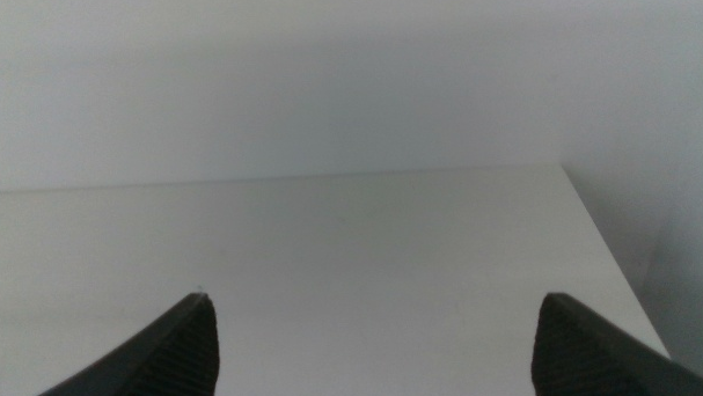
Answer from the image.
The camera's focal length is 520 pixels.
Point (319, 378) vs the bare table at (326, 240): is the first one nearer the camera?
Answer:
yes
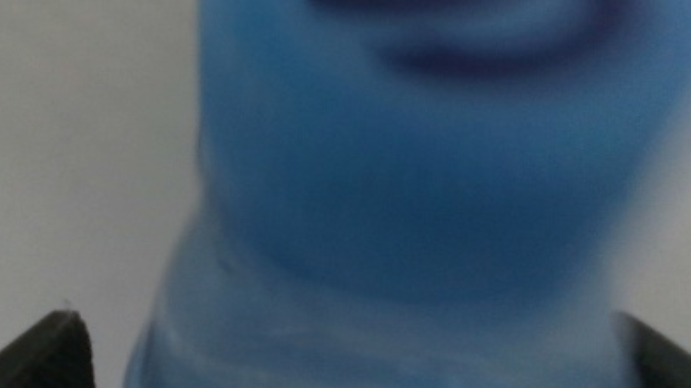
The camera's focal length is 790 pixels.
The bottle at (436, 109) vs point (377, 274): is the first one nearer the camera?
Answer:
no
